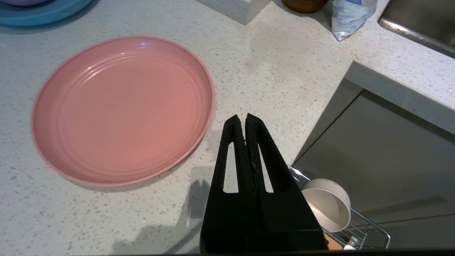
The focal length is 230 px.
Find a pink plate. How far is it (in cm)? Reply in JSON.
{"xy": [121, 110], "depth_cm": 29.0}
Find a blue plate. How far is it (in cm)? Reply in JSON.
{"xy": [38, 11], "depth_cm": 34.7}
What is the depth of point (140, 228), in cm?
23.6
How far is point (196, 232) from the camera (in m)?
0.236
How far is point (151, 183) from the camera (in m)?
0.256
